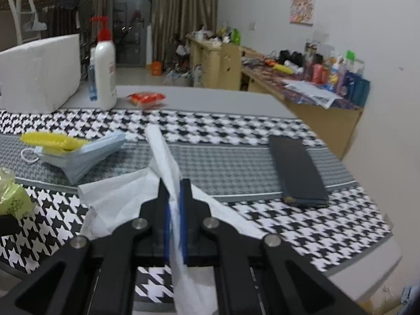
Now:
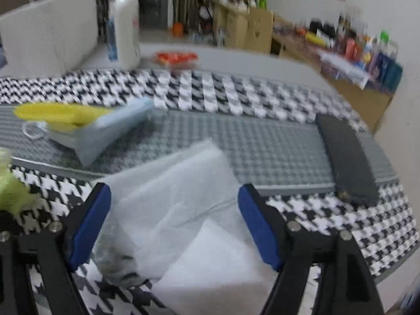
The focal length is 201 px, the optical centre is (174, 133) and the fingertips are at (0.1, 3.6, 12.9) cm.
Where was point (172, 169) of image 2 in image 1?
[135, 180]
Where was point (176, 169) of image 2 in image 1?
[137, 180]
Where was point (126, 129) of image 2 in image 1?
[104, 156]
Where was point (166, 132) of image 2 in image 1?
[135, 158]
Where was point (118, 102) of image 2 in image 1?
[97, 135]
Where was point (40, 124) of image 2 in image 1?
[37, 149]
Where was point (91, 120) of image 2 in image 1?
[77, 147]
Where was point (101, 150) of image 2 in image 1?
[84, 172]
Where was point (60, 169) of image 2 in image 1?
[53, 185]
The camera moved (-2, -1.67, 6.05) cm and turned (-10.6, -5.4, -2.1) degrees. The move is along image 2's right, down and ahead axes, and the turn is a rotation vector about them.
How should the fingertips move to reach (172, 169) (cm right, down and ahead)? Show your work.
Match in image 1: (135, 180)
Lens distortion: too large to triangulate
Depth ≈ 14.2 cm
Right of the camera = (x - centre x) · depth / focal length = (172 - 174) · 14.2 / 201 = -0.1 cm
Down from the camera = (y - centre y) · depth / focal length = (169 - 133) · 14.2 / 201 = 2.5 cm
From the fingertips = (right, down, depth) - fingertips = (-0.1, 2.5, 14.2) - (0.1, 3.6, 12.9) = (-0.2, -1.1, 1.3) cm
Between the fingers? no
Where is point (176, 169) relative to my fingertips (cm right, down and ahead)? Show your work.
Match in image 1: (137, 180)
Lens distortion: small
Corrected for the turn = (137, 180) rotated by (10.6, 5.4, 2.1) degrees = (156, 141)
Parallax in y = 141 - 169 = -28 px
Pixels from centre = 141 - 133 = 8 px
Depth = (focal length · move down - pixels from centre · move ahead) / parallax = (201 · (-1.67) - 8 · 6.05) / (-28) = (-335.67 - 48.4) / (-28) = -384.07 / (-28) = 13.7 cm
Right of the camera = (x - centre x) · depth / focal length = (176 - 174) · 13.7 / 201 = 0.1 cm
Down from the camera = (y - centre y) · depth / focal length = (169 - 133) · 13.7 / 201 = 2.5 cm
From the fingertips = (right, down, depth) - fingertips = (0.1, 2.5, 13.7) - (0.1, 3.6, 12.9) = (0.0, -1.1, 0.8) cm
Between the fingers? maybe
